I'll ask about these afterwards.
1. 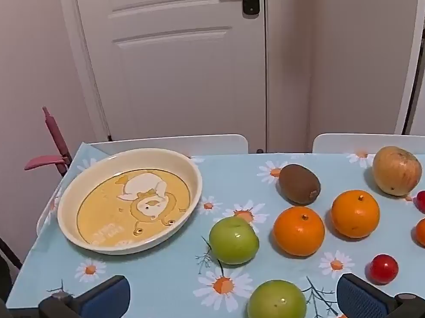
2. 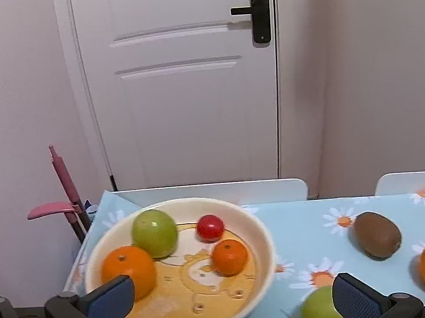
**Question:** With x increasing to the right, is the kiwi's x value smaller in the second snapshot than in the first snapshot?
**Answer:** no

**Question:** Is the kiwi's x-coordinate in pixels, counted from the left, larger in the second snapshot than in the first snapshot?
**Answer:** yes

